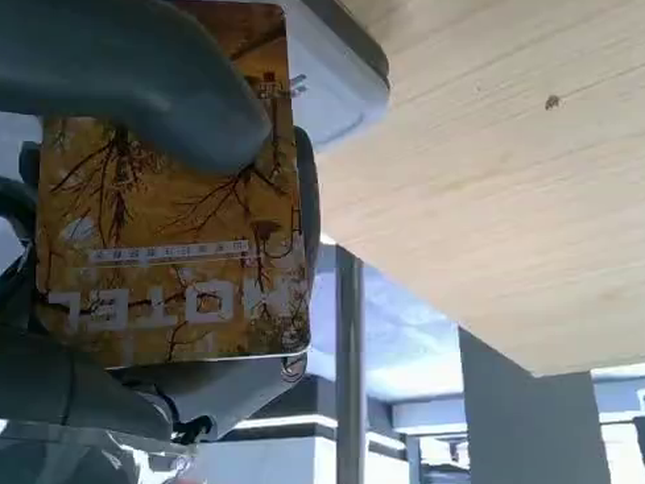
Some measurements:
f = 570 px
Could you work out the distance between the spot at x=457, y=310 and the point near x=309, y=48? I need it in centimeters.
About 26.7 centimetres

I need to know which is nearer the camera, the spot at x=388, y=343 or the point near x=309, y=48.
The point near x=309, y=48

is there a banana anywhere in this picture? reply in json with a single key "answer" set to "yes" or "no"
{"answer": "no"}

What's the camera's distance to the spot at x=577, y=363? I need it in centimeters.
About 47.3 centimetres

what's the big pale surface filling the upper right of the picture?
it's a light wooden surface, like a tabletop.

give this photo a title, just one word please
grasp

